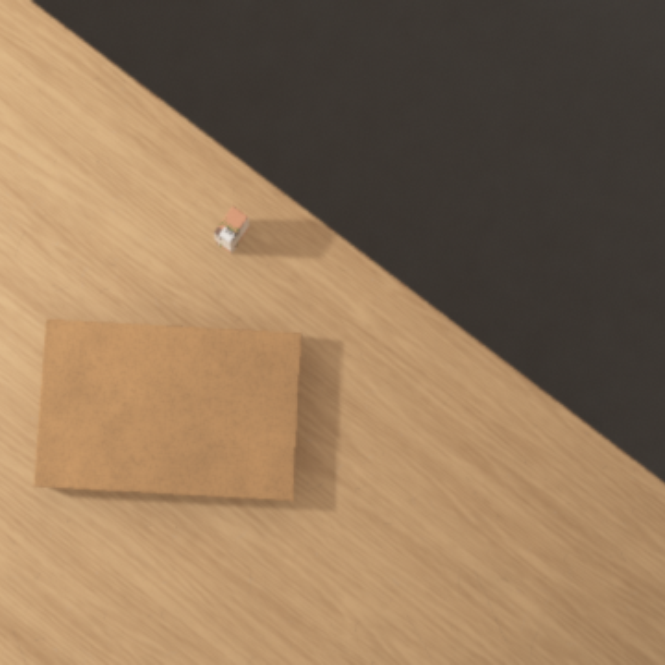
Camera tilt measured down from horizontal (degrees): 83
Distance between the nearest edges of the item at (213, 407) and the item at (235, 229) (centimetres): 6.7
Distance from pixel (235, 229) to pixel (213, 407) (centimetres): 14.8
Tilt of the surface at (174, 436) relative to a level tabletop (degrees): 0
